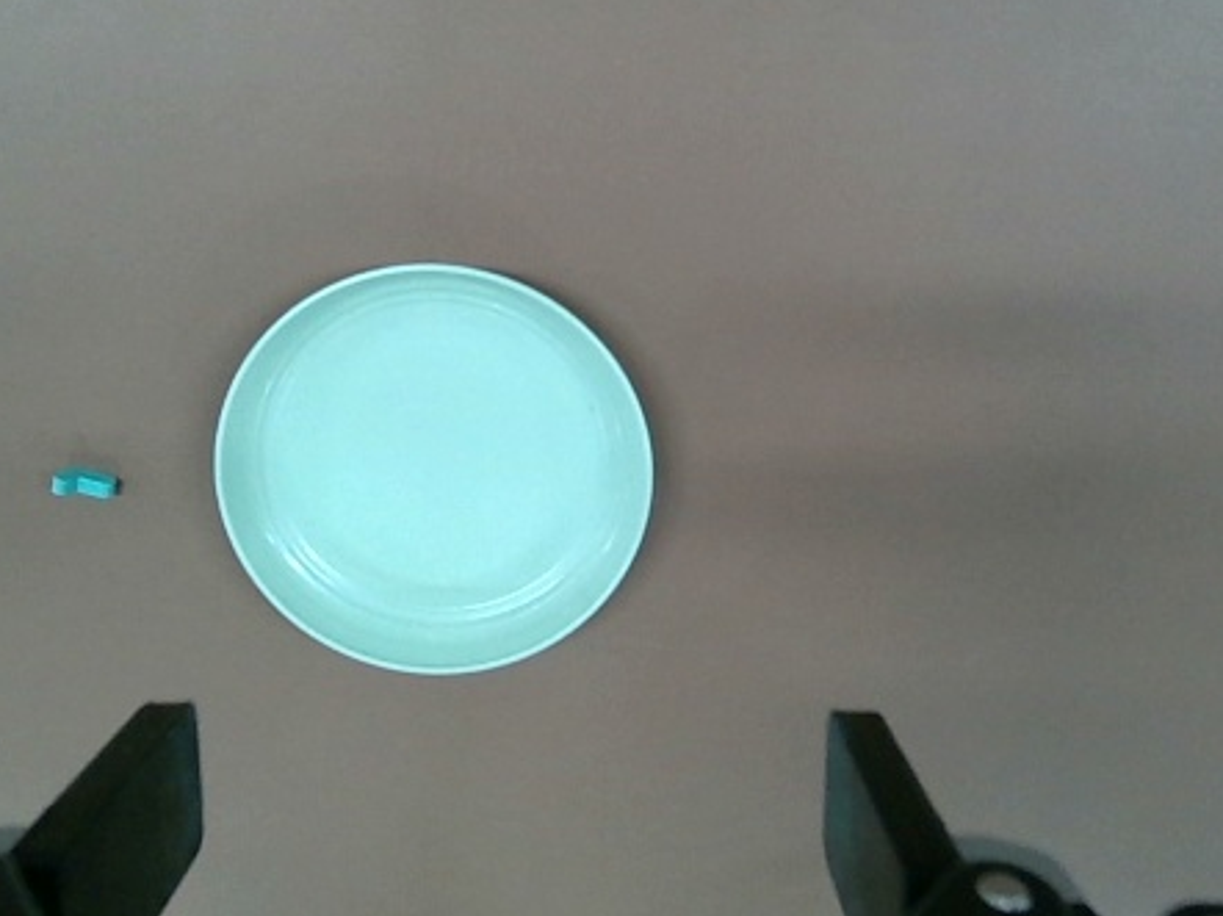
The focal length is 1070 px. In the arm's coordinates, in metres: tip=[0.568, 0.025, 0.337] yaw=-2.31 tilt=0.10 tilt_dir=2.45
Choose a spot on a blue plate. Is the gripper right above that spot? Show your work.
Blue plate: at (435, 458)
Where the gripper would land: (557, 325)
Error right in the image ~ -0.059 m
Error up in the image ~ -0.066 m
Image right, in the arm's axes = (cos(yaw), sin(yaw)) = (cos(-2.31), sin(-2.31)) = (-0.674, -0.739)
Image up, in the arm's axes = (-sin(yaw), cos(yaw)) = (0.739, -0.674)
Move = error right * image right + error up * image up = -0.059 * (-0.674, -0.739) + (-0.066) * (0.739, -0.674) = (-0.009, 0.088) m
New position = tip + move = (0.568, 0.025) + (-0.009, 0.088) = (0.559, 0.113) m
Length of the move = sqrt((-0.009)**2 + 0.088**2) = 0.088 m
Lined up (within 0.02 m)? 0.088 >= 0.02, so no
